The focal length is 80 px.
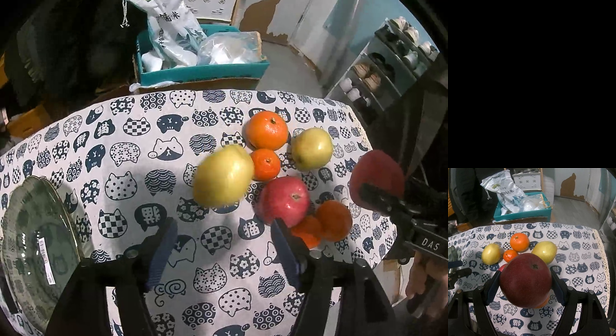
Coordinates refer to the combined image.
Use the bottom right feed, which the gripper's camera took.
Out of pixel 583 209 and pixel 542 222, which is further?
pixel 583 209

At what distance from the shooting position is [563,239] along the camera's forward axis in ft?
0.923

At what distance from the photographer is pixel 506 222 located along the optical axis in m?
0.453

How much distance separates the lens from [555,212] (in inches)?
37.70

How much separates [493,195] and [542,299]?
622mm

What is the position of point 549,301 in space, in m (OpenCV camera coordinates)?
(0.055, 0.143, 0.195)

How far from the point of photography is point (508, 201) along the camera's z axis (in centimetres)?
43.0

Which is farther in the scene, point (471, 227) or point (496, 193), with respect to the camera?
point (471, 227)

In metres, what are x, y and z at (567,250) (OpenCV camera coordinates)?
(0.128, -0.005, 0.269)

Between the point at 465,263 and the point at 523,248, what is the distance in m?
0.250

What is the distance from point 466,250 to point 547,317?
0.394 m

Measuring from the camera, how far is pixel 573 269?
23.6 cm

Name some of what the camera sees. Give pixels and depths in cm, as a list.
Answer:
- round dark-red apple (525, 281): 7.4 cm

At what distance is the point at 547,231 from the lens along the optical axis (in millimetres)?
292

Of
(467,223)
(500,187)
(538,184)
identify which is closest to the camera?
(500,187)

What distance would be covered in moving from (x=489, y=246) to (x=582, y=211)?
135.9 cm

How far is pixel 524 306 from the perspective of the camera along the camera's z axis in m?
0.077

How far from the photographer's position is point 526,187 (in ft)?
1.631
